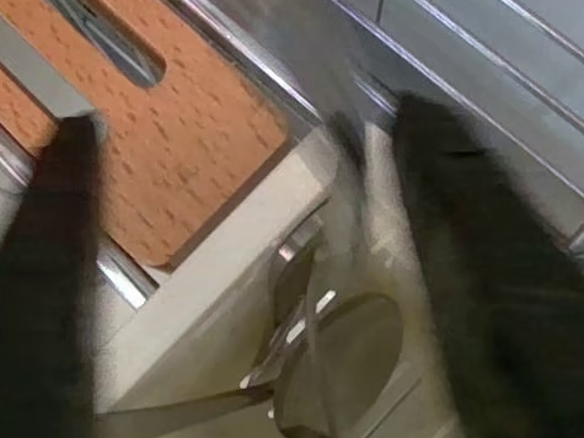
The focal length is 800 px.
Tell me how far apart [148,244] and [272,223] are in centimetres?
2.5

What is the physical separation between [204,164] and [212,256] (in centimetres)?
1.8

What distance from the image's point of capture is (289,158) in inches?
6.06

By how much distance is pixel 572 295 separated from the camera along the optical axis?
97 mm

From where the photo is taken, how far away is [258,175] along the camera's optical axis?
15.7 centimetres

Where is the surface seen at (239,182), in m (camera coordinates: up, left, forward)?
(0.007, 0.011, 0.156)

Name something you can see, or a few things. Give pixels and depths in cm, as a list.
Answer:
- white utensil box (188, 304): 15.3 cm

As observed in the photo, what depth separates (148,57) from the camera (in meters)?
0.165

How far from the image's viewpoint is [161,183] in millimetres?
158

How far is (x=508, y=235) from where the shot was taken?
106 mm

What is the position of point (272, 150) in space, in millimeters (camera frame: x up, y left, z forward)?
(13, 4, 157)

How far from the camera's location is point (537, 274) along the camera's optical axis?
100 mm

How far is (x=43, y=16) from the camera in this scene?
167 millimetres
